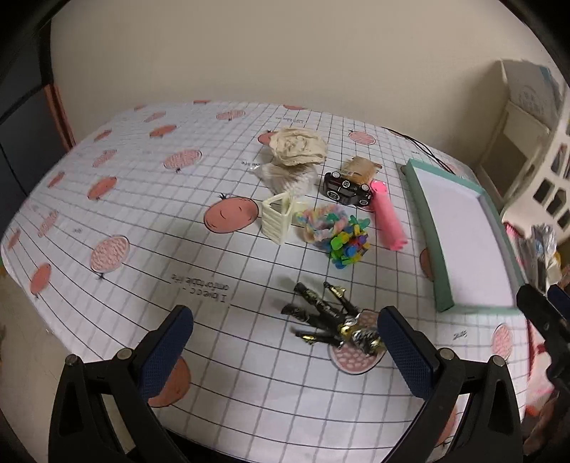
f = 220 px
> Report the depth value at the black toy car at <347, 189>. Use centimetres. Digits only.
27.4
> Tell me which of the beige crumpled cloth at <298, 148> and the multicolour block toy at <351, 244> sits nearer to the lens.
multicolour block toy
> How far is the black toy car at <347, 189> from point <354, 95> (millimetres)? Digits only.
431
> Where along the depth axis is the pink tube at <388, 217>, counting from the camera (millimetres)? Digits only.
257
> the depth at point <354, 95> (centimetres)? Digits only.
49.4
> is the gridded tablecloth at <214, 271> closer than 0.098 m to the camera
No
